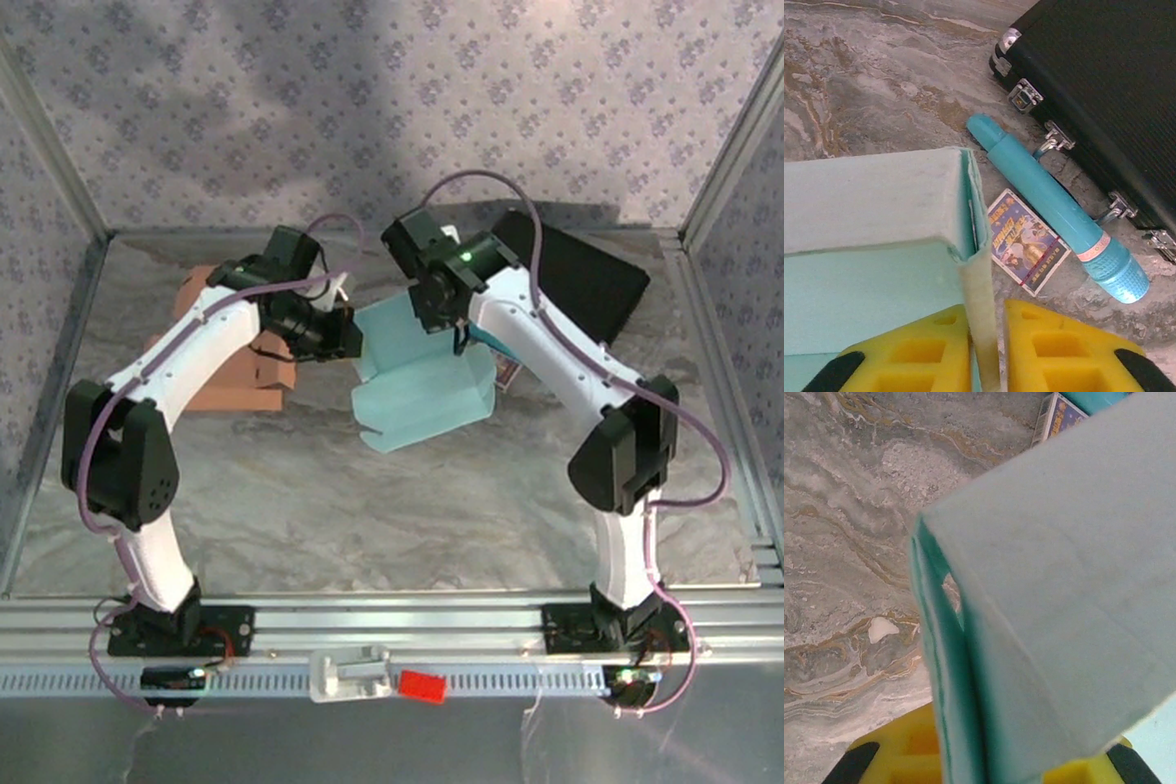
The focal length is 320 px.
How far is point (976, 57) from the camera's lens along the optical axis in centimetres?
32.8

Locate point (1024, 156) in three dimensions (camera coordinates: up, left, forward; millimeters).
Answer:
(37, -41, 295)

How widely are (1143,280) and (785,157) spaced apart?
0.343 metres

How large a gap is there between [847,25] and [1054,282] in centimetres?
32.0

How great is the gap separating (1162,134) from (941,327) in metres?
0.296

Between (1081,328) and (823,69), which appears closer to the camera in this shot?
(1081,328)

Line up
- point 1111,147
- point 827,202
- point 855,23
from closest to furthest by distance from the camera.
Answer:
1. point 827,202
2. point 1111,147
3. point 855,23

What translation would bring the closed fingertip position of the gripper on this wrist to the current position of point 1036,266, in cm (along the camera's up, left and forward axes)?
(-3.0, -5.0, 20.6)

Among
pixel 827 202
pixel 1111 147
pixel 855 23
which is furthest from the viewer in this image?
pixel 855 23

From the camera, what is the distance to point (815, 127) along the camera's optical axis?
0.937ft

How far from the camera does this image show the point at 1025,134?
0.331m

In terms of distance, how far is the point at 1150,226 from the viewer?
312 mm

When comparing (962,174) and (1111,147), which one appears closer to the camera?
(962,174)

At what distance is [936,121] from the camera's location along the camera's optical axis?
31.1cm

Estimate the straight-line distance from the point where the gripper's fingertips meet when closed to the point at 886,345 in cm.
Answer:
3.5

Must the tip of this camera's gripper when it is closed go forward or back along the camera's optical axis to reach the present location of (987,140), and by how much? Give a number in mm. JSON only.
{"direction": "forward", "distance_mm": 205}

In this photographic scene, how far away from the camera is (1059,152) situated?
338mm

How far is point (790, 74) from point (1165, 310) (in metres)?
0.447

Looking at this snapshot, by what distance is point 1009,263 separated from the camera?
29.4cm

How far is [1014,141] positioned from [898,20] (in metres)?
0.167

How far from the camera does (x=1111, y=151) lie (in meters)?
0.283

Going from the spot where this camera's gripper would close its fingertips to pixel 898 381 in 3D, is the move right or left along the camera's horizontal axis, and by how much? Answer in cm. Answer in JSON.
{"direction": "left", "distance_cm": 1.8}

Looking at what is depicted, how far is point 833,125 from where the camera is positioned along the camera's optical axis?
0.289 meters

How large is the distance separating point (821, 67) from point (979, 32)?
159 millimetres

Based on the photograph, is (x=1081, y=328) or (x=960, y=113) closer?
(x=1081, y=328)

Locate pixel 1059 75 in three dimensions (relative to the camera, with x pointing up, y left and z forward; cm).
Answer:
(10.4, -6.9, 27.4)

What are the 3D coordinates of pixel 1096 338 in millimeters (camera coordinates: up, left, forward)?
(-31, -25, 68)
